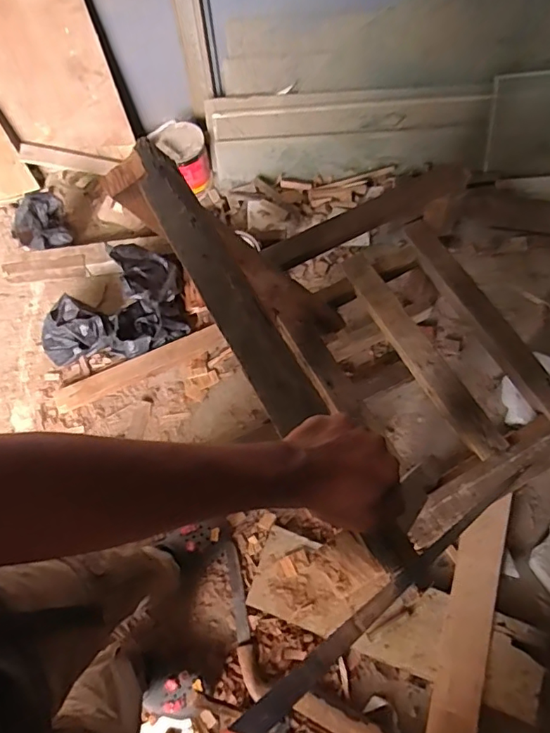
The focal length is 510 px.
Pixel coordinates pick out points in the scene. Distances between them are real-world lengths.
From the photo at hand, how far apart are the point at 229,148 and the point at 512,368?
1105mm

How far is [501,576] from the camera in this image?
1.192 metres

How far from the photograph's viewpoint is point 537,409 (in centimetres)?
103.7

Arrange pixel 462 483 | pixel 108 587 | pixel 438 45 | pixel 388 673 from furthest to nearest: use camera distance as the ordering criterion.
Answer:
1. pixel 438 45
2. pixel 388 673
3. pixel 462 483
4. pixel 108 587

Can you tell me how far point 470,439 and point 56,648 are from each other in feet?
2.585

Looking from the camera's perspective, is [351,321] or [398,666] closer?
[398,666]

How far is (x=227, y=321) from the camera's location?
0.516 meters

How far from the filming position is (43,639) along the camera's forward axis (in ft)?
1.705

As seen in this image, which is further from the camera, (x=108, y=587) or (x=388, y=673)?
(x=388, y=673)

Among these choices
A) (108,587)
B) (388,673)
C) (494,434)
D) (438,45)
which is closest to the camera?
(108,587)

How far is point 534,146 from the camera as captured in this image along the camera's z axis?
1679mm

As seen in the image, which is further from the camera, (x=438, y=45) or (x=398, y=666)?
(x=438, y=45)

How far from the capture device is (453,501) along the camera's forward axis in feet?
2.484

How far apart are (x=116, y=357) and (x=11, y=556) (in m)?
1.196

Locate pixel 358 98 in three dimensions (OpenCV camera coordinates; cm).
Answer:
(25.5, -82.1, 156.7)

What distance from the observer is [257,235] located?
1640mm

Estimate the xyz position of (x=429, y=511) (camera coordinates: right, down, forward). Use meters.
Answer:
(0.225, 0.212, 0.746)

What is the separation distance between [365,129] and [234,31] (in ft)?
1.557

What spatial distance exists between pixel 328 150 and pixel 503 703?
5.063ft

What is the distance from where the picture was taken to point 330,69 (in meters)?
1.526

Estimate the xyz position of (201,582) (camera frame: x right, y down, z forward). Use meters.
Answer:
(-0.178, 0.525, 1.243)

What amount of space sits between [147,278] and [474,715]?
128.9cm

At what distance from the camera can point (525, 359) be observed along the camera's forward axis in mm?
1065
